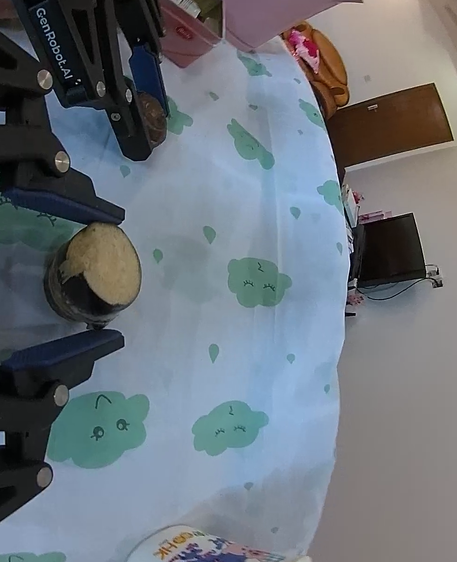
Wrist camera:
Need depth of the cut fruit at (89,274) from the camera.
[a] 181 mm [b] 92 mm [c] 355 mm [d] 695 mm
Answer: [b]
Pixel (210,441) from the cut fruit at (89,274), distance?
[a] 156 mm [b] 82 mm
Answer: [a]
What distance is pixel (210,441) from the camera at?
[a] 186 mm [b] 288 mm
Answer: [a]
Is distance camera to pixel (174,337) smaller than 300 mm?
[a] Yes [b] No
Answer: [a]
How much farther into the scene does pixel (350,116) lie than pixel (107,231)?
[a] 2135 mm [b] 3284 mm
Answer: [b]
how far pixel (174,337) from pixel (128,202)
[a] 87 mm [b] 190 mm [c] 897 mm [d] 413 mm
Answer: [a]
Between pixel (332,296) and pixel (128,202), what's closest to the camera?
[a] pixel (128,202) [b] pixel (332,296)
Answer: [a]
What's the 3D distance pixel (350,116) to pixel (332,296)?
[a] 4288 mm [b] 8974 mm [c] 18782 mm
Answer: [a]
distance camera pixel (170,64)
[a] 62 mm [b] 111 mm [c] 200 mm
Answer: [c]
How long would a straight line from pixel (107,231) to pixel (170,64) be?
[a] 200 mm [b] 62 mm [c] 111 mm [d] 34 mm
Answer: [a]
